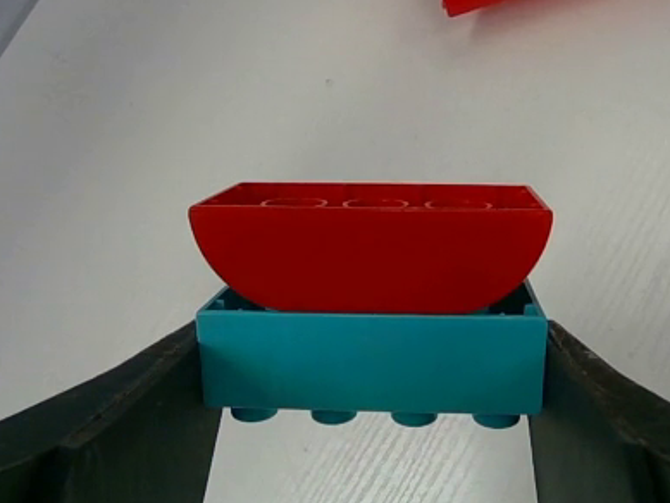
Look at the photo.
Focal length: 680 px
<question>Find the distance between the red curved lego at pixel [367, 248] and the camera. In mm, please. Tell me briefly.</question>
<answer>116 mm.</answer>
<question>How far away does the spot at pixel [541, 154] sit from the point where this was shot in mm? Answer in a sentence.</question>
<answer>It's roughly 288 mm from the lens.</answer>
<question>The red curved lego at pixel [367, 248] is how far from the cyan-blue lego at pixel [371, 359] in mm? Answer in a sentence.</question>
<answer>I get 20 mm.</answer>
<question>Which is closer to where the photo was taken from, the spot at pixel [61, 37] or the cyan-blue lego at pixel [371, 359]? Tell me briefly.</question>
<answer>Looks like the cyan-blue lego at pixel [371, 359].</answer>
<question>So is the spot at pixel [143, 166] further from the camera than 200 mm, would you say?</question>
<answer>Yes</answer>
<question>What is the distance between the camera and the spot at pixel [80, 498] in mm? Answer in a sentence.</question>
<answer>I'd estimate 84 mm.</answer>
